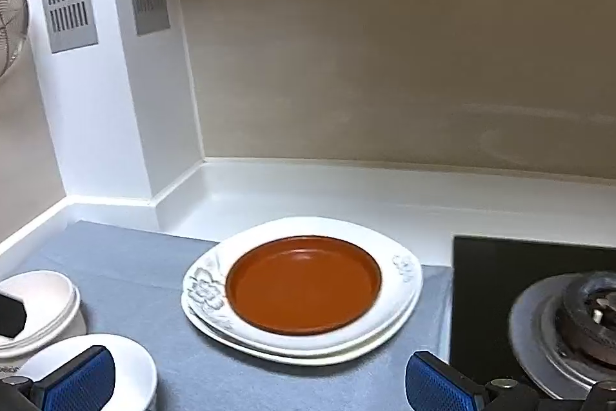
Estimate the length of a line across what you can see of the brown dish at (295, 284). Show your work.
True size ≈ 14.4 cm
Edges: (226, 285), (380, 285)
Size in the image = 380 - 226 = 154 px
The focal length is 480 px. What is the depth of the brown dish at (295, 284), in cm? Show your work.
Distance from the camera = focal length * true size / size in the image = 480 * 14.4 / 154 = 44.9 cm
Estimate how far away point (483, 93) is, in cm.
52.1
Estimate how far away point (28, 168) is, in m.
0.56
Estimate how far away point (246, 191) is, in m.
0.69
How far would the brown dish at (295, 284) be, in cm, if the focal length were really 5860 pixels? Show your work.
Distance from the camera = focal length * true size / size in the image = 5860 * 14.4 / 154 = 547.9 cm
